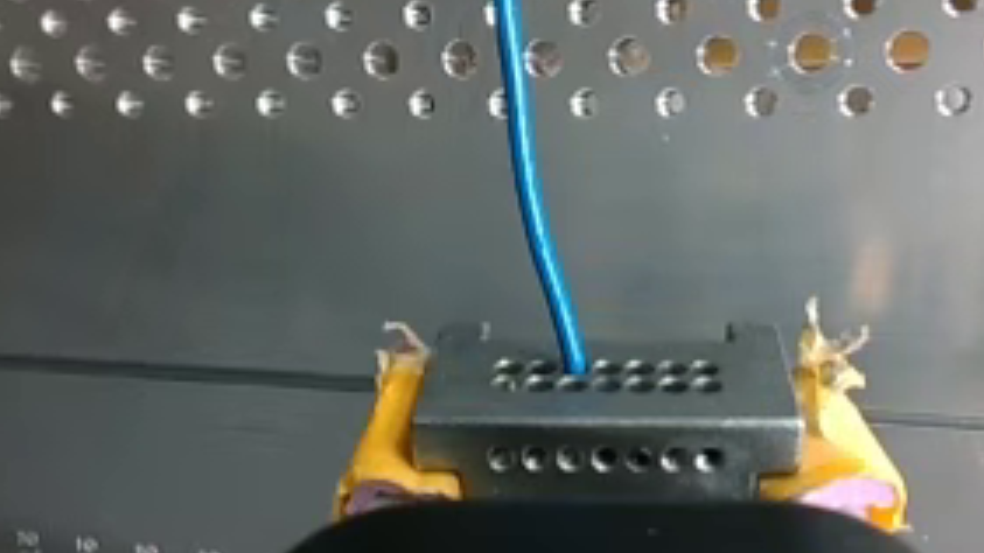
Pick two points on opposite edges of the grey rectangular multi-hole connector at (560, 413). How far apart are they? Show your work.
Actual size ≈ 4.1 cm
Opposite edges: (418, 413), (796, 413)
Size in pixels = 796 - 418 = 378 px
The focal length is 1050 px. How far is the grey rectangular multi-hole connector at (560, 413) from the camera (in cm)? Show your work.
Depth = focal length × actual size / size in pixels = 1050 × 4.1 / 378 = 11.4 cm
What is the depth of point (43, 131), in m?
0.276
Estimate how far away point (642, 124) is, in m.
0.238
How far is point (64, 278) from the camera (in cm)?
28.4
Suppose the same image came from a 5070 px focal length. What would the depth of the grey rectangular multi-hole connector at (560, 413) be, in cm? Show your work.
Depth = focal length × actual size / size in pixels = 5070 × 4.1 / 378 = 55.0 cm
